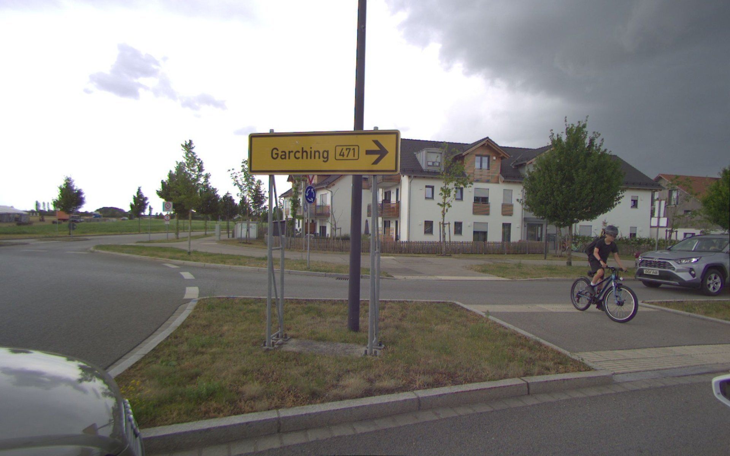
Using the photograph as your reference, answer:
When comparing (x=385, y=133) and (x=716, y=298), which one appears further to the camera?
(x=716, y=298)

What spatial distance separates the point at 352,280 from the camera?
1022cm

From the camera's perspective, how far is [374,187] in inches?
1695

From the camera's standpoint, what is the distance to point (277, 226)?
35.1 metres

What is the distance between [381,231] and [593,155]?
62.6 feet

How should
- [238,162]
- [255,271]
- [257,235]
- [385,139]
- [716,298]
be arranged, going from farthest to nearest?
[257,235]
[255,271]
[716,298]
[238,162]
[385,139]

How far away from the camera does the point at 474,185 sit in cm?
3294

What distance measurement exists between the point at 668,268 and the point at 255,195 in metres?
37.7

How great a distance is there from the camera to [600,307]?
22.3 ft

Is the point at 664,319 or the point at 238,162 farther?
the point at 664,319

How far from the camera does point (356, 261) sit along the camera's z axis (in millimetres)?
16634

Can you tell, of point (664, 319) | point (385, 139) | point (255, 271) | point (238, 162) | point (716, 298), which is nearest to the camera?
point (385, 139)

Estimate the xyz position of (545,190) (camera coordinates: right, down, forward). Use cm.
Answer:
(849, -186, 1795)

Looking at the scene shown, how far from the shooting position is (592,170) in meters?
17.5

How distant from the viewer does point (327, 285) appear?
9181 millimetres

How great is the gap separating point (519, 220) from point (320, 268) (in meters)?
26.7

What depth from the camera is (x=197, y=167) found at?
1790 centimetres

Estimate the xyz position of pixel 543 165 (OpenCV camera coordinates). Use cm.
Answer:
(857, -306, 1831)

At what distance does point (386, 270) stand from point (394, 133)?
936 centimetres

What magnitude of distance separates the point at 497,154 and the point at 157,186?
3114 centimetres

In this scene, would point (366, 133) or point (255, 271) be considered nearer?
point (366, 133)

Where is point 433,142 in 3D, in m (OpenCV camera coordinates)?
(0.69, -0.90, 3.94)

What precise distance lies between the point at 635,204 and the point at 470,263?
29.8 metres
